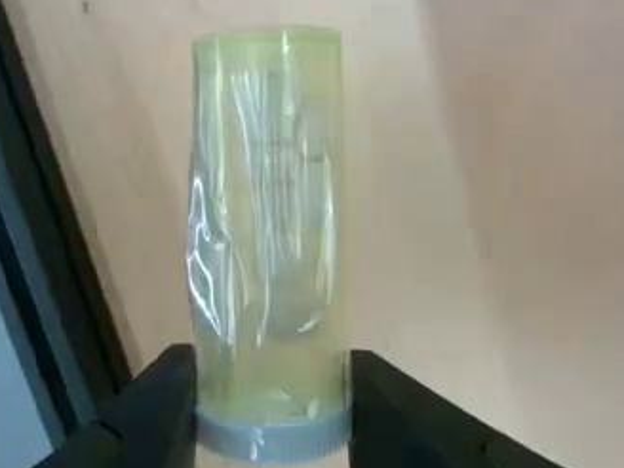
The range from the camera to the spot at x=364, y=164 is 14 cm.
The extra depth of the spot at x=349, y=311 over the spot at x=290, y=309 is 6 cm.
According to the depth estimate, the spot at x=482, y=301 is 14 cm from the camera.
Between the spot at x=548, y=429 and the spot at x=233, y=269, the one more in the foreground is the spot at x=233, y=269.
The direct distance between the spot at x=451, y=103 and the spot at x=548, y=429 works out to 7 cm.
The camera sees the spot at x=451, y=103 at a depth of 13 cm.
